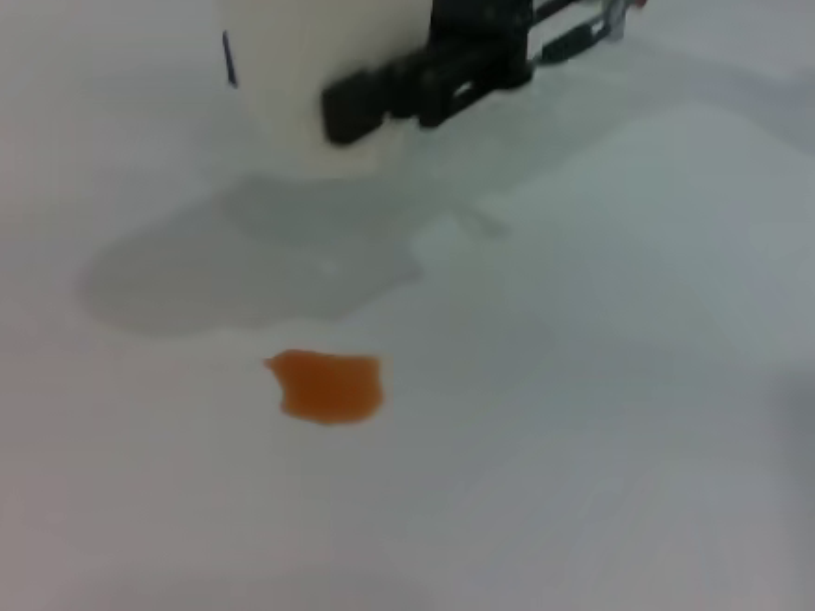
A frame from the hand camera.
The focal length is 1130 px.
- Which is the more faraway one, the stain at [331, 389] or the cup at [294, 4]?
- the stain
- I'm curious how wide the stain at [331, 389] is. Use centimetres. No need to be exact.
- approx. 3 cm
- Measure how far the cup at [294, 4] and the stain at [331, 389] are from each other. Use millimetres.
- approx. 130 mm
